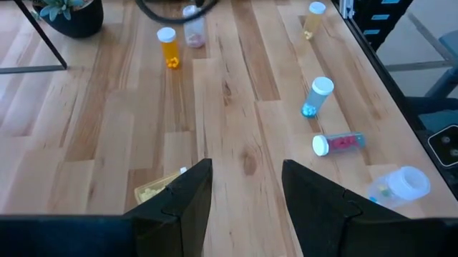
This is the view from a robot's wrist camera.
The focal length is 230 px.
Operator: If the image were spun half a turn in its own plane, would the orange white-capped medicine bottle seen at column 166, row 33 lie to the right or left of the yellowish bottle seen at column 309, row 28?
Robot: Right.
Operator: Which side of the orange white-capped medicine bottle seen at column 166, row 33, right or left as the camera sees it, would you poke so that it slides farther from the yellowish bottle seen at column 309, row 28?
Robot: Right.
